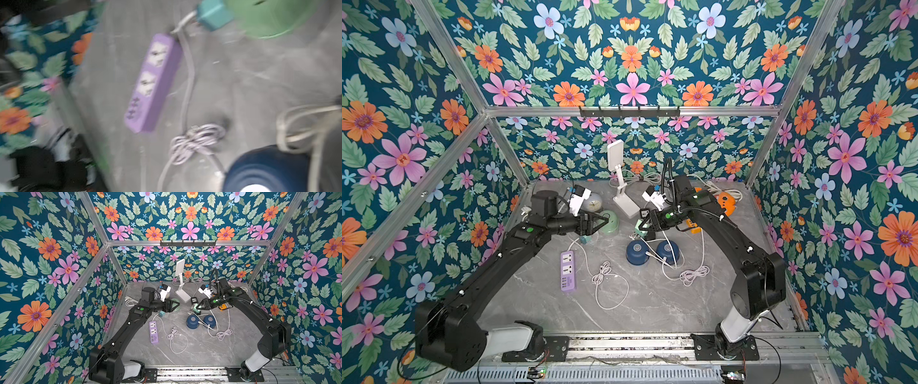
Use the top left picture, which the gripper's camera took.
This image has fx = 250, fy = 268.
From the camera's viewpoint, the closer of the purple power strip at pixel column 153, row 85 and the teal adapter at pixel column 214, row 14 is the teal adapter.
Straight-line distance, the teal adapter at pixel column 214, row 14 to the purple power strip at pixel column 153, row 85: fourteen centimetres.
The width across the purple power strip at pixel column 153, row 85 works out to six centimetres.
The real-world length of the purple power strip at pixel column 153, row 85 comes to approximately sixteen centimetres.
